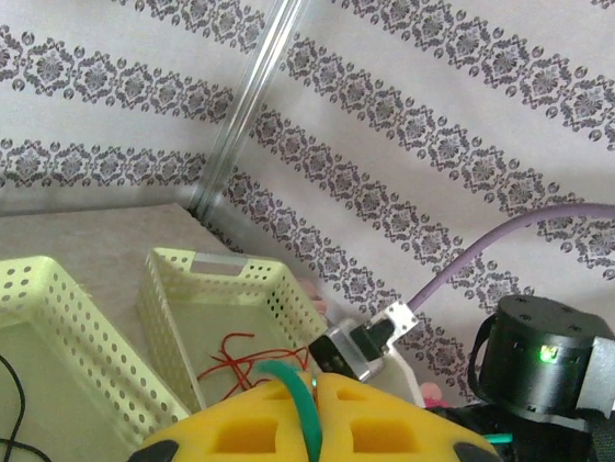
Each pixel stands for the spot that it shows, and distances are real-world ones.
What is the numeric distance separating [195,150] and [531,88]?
553mm

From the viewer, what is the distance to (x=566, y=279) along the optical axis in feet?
1.877

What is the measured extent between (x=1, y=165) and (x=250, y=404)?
2.010 feet

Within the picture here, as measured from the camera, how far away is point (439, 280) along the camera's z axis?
286 mm

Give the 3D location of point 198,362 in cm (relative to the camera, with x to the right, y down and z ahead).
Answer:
(-12.9, 15.6, 50.9)

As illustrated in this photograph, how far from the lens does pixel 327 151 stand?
73.9 cm

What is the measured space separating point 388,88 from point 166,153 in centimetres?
38.6

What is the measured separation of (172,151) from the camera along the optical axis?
758mm

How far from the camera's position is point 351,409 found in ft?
0.239

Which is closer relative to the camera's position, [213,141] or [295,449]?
[295,449]

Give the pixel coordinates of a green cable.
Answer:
(309, 415)

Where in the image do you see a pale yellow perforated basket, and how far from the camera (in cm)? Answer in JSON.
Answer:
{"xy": [285, 295], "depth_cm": 62.5}

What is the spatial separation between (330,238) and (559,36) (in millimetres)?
436

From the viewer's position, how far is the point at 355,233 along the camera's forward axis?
72.6 cm

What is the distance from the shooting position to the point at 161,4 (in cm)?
58.2

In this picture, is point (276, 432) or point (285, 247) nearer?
point (276, 432)

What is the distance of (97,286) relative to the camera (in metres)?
0.540

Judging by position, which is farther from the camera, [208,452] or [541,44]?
[541,44]

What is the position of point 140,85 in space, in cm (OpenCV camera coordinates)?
(-24.2, -21.2, 63.0)
